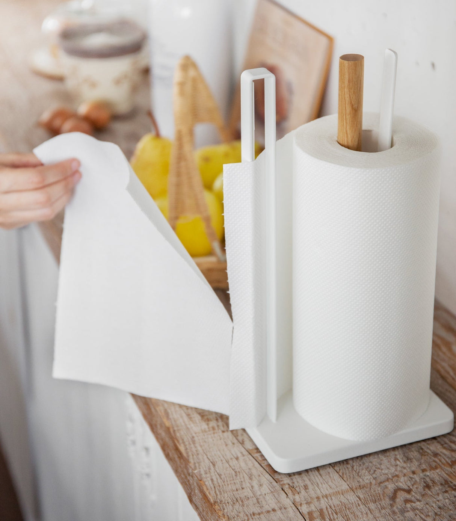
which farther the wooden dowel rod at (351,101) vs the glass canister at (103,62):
The glass canister
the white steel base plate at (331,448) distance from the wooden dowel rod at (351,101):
10 inches
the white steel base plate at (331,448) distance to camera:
28 inches
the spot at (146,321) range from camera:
30 inches
